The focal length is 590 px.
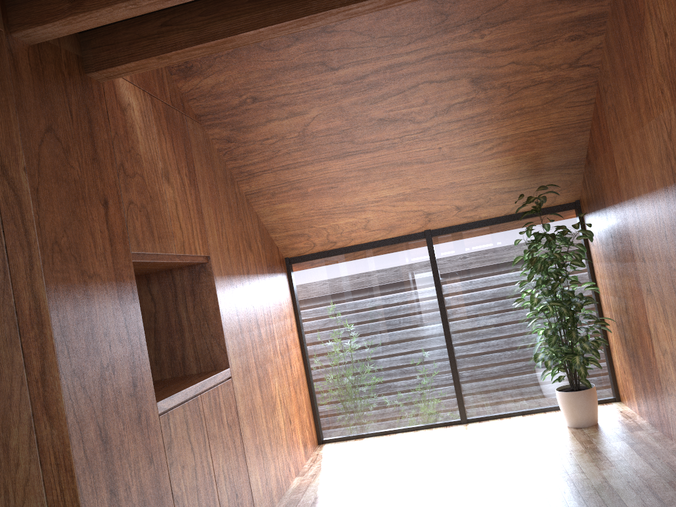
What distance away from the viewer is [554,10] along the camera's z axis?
122 inches

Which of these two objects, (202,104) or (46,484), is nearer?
(46,484)

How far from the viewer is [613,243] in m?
3.84

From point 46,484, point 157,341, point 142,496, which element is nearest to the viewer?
point 46,484

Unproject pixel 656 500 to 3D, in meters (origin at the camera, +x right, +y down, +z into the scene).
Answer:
(1.44, 1.14, 2.73)

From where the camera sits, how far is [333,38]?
3.14 m

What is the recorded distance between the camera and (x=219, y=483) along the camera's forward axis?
9.45 feet

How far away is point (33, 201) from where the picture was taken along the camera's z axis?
193cm

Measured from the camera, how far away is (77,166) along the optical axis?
7.26 ft

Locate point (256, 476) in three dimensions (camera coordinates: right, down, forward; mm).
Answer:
(-524, 1262, 3366)

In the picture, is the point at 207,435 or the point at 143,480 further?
the point at 207,435

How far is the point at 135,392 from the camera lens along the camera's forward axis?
231cm

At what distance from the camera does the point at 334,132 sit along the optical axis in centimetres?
371

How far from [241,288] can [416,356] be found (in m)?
1.70

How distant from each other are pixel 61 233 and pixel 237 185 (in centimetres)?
205

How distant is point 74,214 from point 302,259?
2794 millimetres

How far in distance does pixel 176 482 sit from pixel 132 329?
689 mm

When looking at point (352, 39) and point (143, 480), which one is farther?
point (352, 39)

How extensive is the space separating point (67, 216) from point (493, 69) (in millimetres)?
2446

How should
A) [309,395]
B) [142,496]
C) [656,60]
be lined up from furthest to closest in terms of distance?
[309,395]
[656,60]
[142,496]

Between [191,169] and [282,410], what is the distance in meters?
1.79

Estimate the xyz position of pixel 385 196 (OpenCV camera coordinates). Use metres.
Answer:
(0.28, -0.44, 4.29)

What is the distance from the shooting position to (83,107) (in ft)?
7.64
